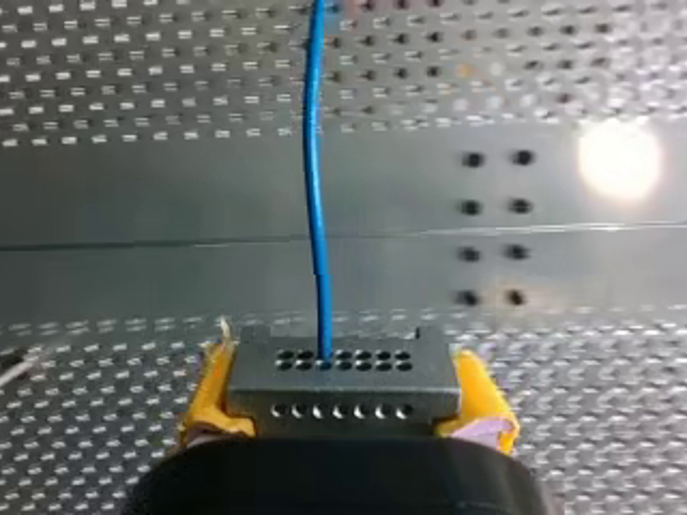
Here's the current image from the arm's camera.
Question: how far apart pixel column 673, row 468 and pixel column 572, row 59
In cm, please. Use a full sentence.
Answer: The direct distance between pixel column 673, row 468 and pixel column 572, row 59 works out to 28.5cm.

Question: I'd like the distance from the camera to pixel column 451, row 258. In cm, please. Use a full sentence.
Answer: Pixel column 451, row 258 lies at roughly 42.3cm from the camera.

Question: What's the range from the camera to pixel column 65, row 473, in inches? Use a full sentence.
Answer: Seen from the camera, pixel column 65, row 473 lies at a depth of 18.3in.

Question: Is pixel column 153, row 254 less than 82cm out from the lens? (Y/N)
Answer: Y

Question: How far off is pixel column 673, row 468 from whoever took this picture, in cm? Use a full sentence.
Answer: The distance from the camera to pixel column 673, row 468 is 44.7cm.

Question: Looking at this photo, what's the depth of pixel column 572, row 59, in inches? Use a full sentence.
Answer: In camera coordinates, pixel column 572, row 59 has a depth of 15.6in.

